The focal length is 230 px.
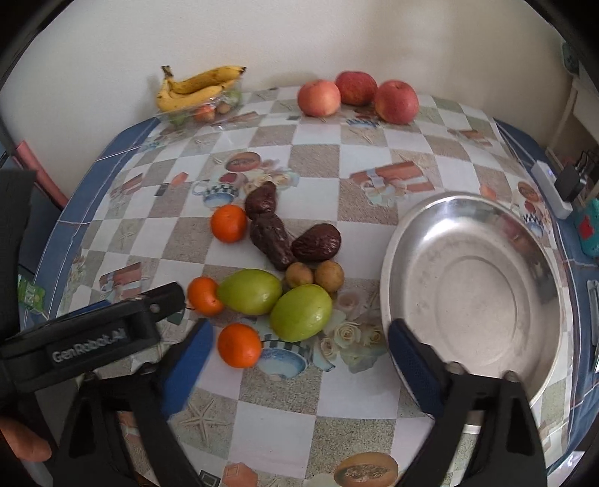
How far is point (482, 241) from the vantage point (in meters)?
0.197

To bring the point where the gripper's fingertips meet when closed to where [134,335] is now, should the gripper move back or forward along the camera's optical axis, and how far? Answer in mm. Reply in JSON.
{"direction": "back", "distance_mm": 56}

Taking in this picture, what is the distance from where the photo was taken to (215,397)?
0.165 m

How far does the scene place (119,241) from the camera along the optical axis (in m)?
0.266

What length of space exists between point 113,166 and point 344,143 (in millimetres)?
530

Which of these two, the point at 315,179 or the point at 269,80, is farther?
the point at 269,80

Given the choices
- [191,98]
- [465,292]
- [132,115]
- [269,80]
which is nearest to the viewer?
[465,292]

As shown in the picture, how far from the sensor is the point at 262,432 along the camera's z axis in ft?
0.484

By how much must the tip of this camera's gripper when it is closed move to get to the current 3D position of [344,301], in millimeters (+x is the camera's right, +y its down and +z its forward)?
(39, 1, 65)

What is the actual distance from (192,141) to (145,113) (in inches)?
14.44

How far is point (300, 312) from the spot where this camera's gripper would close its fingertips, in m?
0.031

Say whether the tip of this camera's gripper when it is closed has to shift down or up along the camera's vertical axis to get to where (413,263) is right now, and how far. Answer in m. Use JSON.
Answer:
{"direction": "up", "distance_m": 0.031}

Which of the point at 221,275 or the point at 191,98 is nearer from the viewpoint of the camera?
the point at 221,275

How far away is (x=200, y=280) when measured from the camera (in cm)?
18.3

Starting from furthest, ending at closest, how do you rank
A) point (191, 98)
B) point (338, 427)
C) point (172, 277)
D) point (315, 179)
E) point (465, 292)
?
point (191, 98), point (315, 179), point (172, 277), point (465, 292), point (338, 427)

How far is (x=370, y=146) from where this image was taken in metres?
0.272

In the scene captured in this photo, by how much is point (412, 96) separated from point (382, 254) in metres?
0.265

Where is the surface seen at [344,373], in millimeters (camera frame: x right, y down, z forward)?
(37, 93, 165)

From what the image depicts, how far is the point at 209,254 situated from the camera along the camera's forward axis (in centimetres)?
23.3

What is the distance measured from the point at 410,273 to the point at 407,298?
2.4cm

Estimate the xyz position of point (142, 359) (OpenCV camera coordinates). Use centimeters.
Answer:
(-16.5, 10.8, 18.5)

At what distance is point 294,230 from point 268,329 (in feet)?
0.334

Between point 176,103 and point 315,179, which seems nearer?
point 315,179

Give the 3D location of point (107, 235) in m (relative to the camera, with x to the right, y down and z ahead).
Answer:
(-0.310, -0.036, 0.277)

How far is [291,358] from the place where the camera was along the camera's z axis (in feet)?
0.579

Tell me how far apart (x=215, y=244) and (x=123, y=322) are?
0.172 metres

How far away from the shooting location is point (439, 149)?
10.17 inches
